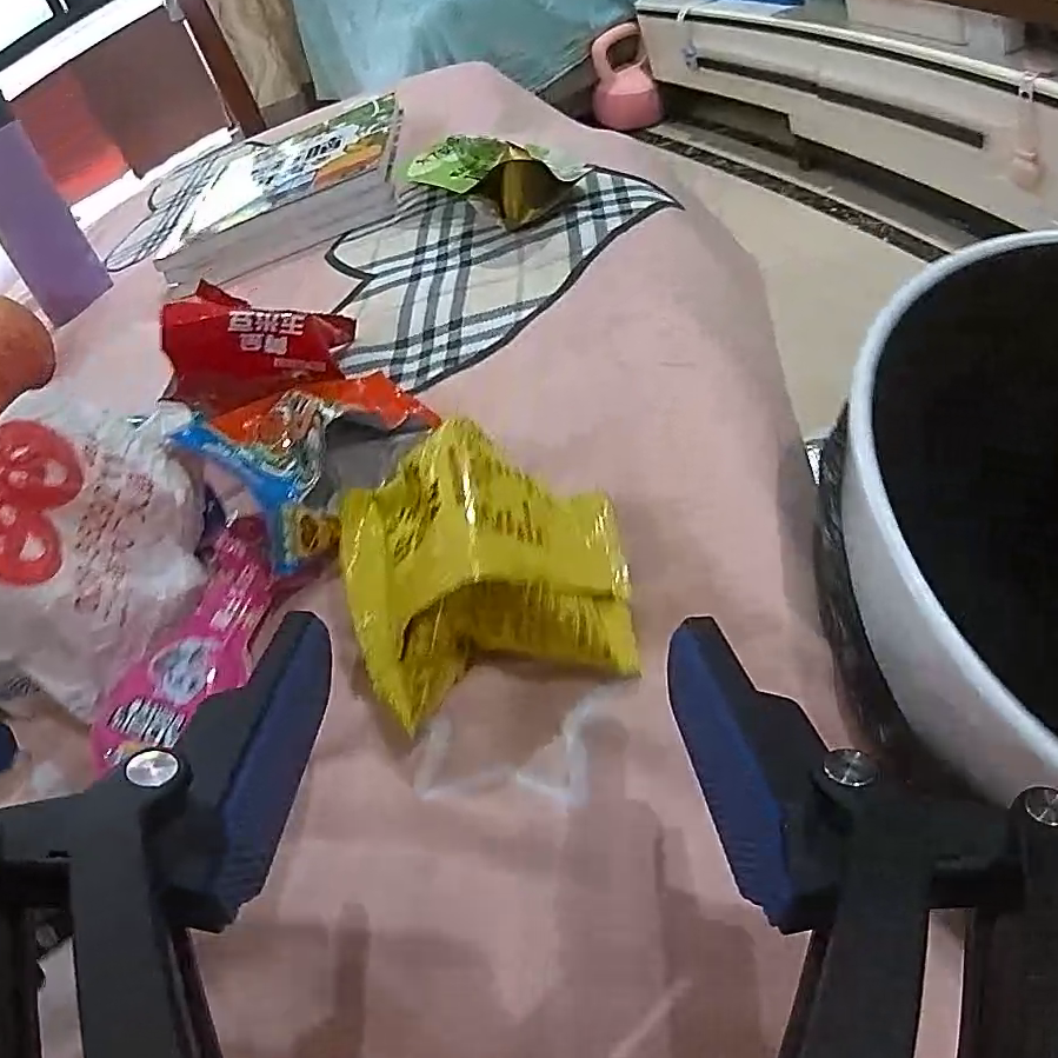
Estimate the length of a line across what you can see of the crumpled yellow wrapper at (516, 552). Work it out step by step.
Physical span ~ 6.9 cm
Endpoints: (344, 599), (618, 526)
Span in the image = sqrt((618 - 344)**2 + (599 - 526)**2) = 284 px
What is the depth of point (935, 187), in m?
0.96
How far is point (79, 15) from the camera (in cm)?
287.5
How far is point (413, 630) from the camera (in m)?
0.15
